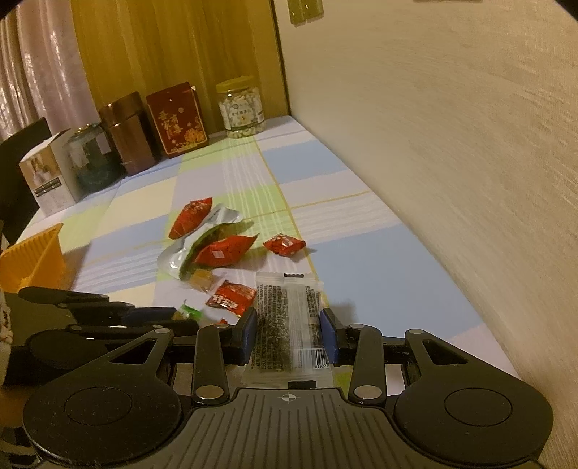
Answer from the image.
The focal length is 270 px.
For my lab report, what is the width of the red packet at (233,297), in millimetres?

26 millimetres.

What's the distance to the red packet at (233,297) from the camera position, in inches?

9 inches.

